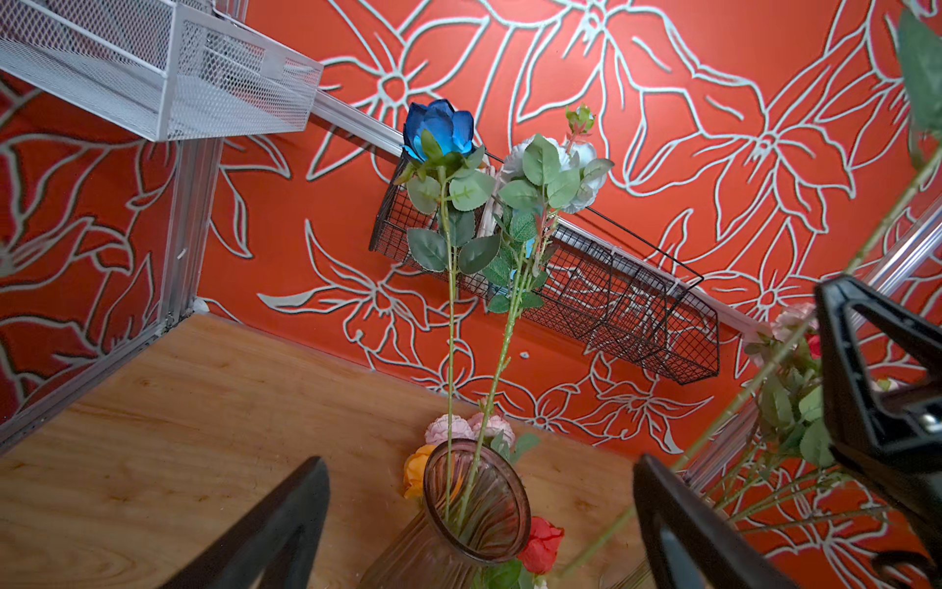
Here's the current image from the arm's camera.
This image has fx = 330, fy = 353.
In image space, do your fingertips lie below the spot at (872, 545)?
No.
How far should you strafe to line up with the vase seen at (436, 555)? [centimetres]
3.2cm to the left, roughly.
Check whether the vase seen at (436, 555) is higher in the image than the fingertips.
No.
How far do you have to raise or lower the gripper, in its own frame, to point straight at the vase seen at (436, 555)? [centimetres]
Shift 21.0cm down.
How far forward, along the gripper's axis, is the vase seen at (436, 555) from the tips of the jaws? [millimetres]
Approximately 82mm.
